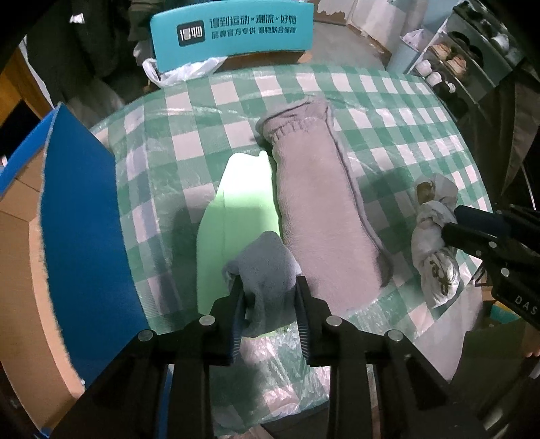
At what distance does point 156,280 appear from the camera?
0.16 meters

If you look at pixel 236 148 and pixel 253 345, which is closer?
pixel 253 345

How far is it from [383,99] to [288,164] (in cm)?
26.8

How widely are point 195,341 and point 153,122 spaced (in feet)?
0.77

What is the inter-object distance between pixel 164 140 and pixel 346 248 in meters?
0.21

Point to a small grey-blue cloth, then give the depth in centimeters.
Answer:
[267,267], 11.3 centimeters

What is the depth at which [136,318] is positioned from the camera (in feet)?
0.46

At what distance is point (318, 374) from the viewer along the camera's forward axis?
0.516 ft

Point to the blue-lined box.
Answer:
(81, 216)

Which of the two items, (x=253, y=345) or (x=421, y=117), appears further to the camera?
(x=421, y=117)

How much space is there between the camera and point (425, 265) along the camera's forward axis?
12.4 centimetres

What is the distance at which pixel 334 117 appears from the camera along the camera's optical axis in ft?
0.80

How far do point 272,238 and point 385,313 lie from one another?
159mm

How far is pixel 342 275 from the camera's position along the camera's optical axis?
6.31 inches

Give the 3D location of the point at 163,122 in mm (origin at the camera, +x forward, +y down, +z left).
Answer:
(195, -122, 122)

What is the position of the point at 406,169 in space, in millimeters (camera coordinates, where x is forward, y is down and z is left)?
(248, -86, -204)

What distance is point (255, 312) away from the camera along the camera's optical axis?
0.338ft

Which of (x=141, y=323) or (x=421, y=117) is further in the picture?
(x=421, y=117)

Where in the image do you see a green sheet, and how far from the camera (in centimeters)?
[243, 189], 18.6 centimeters

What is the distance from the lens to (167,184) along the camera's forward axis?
0.594 ft
